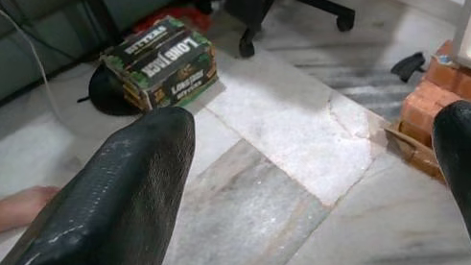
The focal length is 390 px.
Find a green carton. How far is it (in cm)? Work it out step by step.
Location: (162, 62)
Edge pixels: (124, 91), (207, 39)
Size in pixels = sqrt((207 - 124)^2 + (91 - 39)^2) = 98 px
Actual size ≈ 25.3 cm
Depth = focal length * actual size / size in pixels = 390 * 25.3 / 98 = 100.7 cm
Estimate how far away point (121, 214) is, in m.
0.060
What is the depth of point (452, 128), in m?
0.091
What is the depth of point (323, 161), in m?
0.928
